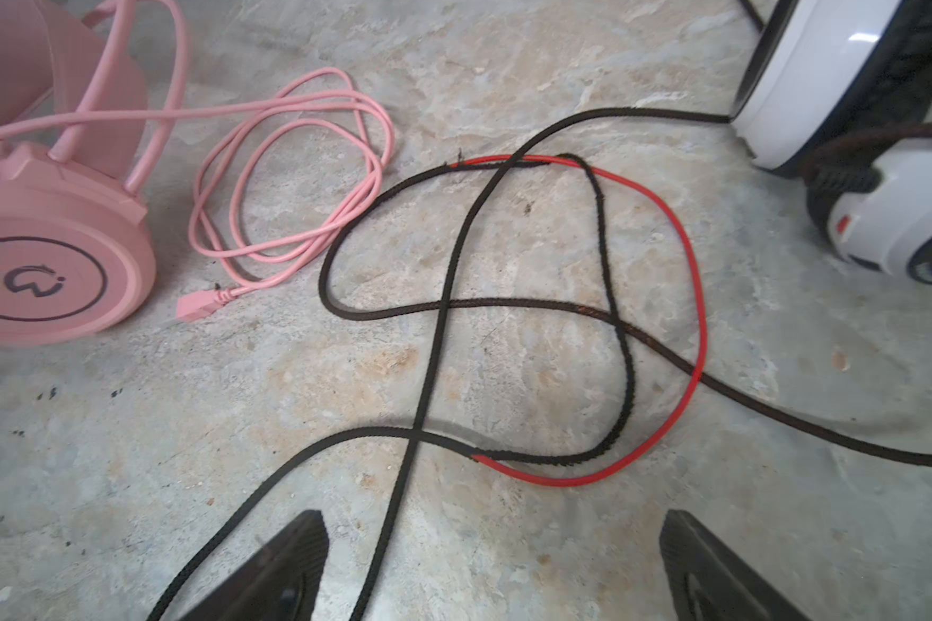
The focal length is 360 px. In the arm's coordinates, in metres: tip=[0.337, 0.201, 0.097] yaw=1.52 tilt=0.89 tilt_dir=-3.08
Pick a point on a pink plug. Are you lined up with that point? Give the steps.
Pink plug: pixel (192, 304)
Going straight down, the gripper lands at: (511, 516)
Offset right in the picture ≈ -0.199 m
Offset up in the picture ≈ 0.115 m
Picture right, in the arm's axes = (cos(yaw), sin(yaw)) = (cos(1.52), sin(1.52)) = (0.051, 0.999)
Picture up, in the arm's axes = (-sin(yaw), cos(yaw)) = (-0.999, 0.051)
Move = offset right × picture right + offset up × picture up = -0.199 × (0.051, 0.999) + 0.115 × (-0.999, 0.051) = (-0.125, -0.193) m
Target = tip + move = (0.337, 0.201) + (-0.125, -0.193) = (0.212, 0.008) m
Length of the move = √((-0.125)² + (-0.193)²) = 0.230 m
Lined up (within 0.02 m)? 0.230 ≥ 0.02, so no
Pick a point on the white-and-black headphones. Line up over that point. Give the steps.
White-and-black headphones: pixel (881, 150)
Going straight down, the gripper lands at: (511, 516)
Offset right in the picture ≈ 0.152 m
Offset up in the picture ≈ 0.121 m
Picture right, in the arm's axes = (cos(yaw), sin(yaw)) = (cos(1.52), sin(1.52)) = (0.051, 0.999)
Picture up, in the arm's axes = (-sin(yaw), cos(yaw)) = (-0.999, 0.051)
Move = offset right × picture right + offset up × picture up = 0.152 × (0.051, 0.999) + 0.121 × (-0.999, 0.051) = (-0.113, 0.158) m
Target = tip + move = (0.337, 0.201) + (-0.113, 0.158) = (0.224, 0.359) m
Length of the move = √((-0.113)² + 0.158²) = 0.194 m
Lined up already (within 0.02 m)? 0.194 ≥ 0.02, so no
